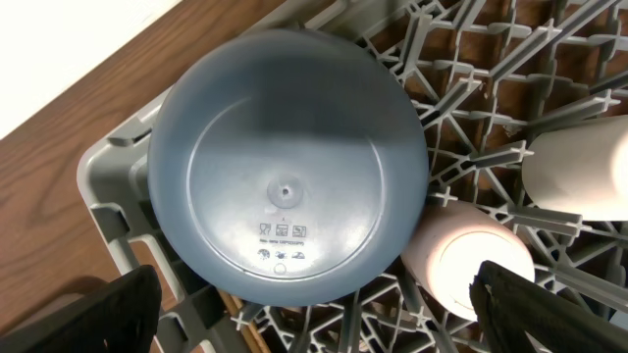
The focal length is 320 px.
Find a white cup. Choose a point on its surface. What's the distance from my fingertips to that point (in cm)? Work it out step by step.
Where the fingertips would meet: pixel (310, 291), depth ~ 9.5 cm
White cup: pixel (461, 238), depth ~ 17.9 cm
Forward = object depth - fingertip depth = 17.9 - 9.5 = 8.4 cm
Right of the fingertips ~ 8.5 cm
Down from the fingertips ~ 0.1 cm
Distance = sqrt(forward**2 + right**2 + down**2) = sqrt(8.4**2 + 8.5**2 + 0.1**2) = 12.0 cm
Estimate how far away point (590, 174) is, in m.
0.18
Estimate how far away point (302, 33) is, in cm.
19.1
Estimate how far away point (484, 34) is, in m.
0.28
